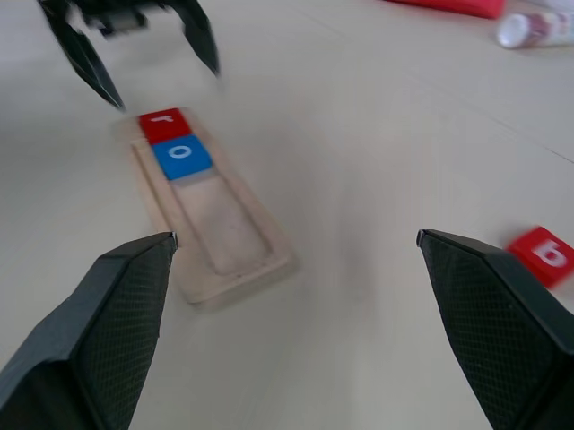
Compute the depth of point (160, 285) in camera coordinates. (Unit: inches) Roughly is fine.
~4 inches

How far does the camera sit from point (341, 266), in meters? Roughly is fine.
~0.20 meters

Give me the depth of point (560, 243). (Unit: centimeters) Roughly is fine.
~21 centimeters

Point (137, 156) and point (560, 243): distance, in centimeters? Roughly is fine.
~29 centimeters

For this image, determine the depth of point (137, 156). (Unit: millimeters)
~264 millimeters

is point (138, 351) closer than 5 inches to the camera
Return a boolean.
true

